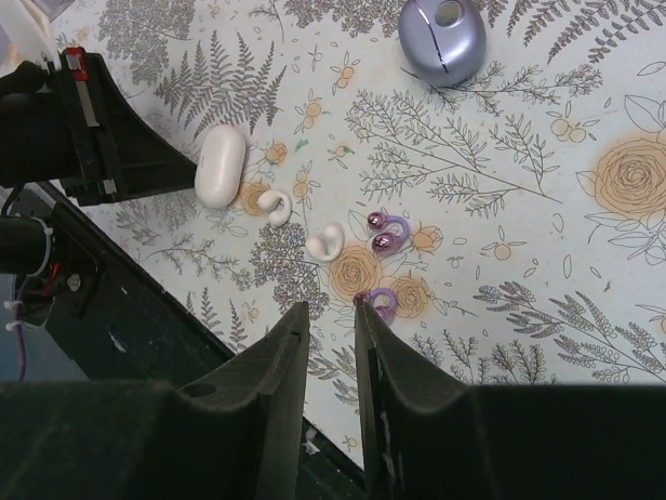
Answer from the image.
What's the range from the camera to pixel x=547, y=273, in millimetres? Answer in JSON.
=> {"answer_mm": 236}
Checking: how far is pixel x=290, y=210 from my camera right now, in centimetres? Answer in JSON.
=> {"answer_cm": 32.1}
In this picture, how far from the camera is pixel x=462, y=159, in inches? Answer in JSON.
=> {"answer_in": 10.4}
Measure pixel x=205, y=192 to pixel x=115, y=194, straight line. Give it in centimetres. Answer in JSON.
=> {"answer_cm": 7.0}
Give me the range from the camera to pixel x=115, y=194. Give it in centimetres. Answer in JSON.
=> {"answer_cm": 29.4}
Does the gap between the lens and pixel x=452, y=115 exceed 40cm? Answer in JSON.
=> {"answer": false}
